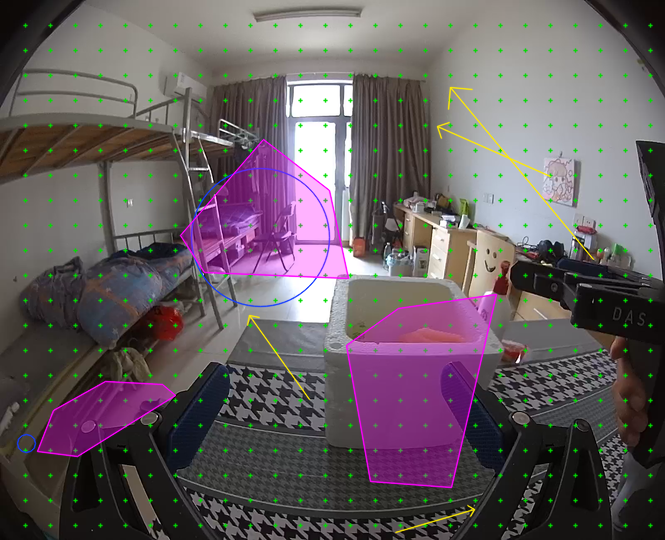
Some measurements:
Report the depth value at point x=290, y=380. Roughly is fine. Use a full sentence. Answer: From the viewpoint of this photo, point x=290, y=380 is 38 cm away.
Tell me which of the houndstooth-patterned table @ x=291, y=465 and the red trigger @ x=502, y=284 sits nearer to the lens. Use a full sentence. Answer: Of the houndstooth-patterned table @ x=291, y=465 and the red trigger @ x=502, y=284, the one in front from the camera's view is the houndstooth-patterned table.
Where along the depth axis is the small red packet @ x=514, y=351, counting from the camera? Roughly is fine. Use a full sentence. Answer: From the lens, the small red packet @ x=514, y=351 is about 39 cm away.
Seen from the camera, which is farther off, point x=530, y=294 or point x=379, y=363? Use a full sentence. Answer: Comparing how far point x=530, y=294 and point x=379, y=363 are from the camera, the farther is point x=530, y=294.
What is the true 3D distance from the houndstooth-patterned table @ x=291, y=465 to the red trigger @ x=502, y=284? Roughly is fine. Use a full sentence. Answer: The segment joining the houndstooth-patterned table @ x=291, y=465 and the red trigger @ x=502, y=284 has a length of 38 cm.
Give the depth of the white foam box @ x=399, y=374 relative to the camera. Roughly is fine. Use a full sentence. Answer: In this image, the depth of the white foam box @ x=399, y=374 is roughly 21 cm.
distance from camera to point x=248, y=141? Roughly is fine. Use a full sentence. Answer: The distance from the camera to point x=248, y=141 comes out to 243 cm.
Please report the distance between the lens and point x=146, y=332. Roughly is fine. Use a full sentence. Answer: Judging by eye, point x=146, y=332 is 137 cm from the camera.
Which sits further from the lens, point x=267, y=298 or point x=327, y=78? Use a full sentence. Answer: Ranking point x=327, y=78 and point x=267, y=298 by depth, the farther comes out as point x=327, y=78.
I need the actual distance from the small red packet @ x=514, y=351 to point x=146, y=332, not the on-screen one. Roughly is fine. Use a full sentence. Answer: A straight line from the small red packet @ x=514, y=351 to point x=146, y=332 would be 189 cm long.
